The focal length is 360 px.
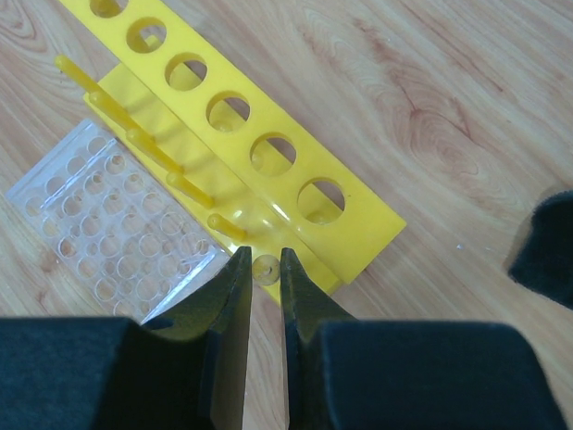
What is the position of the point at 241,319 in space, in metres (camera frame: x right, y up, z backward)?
(-0.014, -0.031, -0.108)

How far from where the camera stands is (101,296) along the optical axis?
0.254 m

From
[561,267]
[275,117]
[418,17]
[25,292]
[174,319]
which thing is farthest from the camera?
[418,17]

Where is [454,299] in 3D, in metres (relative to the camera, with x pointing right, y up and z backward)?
(0.112, -0.056, -0.241)

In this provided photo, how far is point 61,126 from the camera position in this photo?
279 millimetres

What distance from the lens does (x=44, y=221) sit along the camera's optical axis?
0.264m

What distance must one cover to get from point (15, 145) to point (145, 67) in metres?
0.173

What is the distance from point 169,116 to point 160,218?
7.4cm

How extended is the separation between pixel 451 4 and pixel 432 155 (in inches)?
4.95

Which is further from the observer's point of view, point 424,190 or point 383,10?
point 383,10

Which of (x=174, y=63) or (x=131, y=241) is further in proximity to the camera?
(x=131, y=241)

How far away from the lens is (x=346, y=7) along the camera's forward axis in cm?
28.3

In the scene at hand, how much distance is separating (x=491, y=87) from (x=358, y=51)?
0.102 meters

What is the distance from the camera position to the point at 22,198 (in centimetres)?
23.5

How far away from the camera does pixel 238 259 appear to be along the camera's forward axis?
12.8 centimetres

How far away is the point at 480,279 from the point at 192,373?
23.9 cm

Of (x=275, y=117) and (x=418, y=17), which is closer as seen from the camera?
(x=275, y=117)

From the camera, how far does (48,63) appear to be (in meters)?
0.290

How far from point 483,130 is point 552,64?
74 mm

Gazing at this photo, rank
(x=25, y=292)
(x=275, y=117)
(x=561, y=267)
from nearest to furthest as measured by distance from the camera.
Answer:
(x=275, y=117) < (x=561, y=267) < (x=25, y=292)

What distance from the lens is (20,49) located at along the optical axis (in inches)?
11.55

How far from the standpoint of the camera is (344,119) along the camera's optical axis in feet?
0.876

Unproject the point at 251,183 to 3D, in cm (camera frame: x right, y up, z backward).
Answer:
(-1.6, 1.5, -16.7)
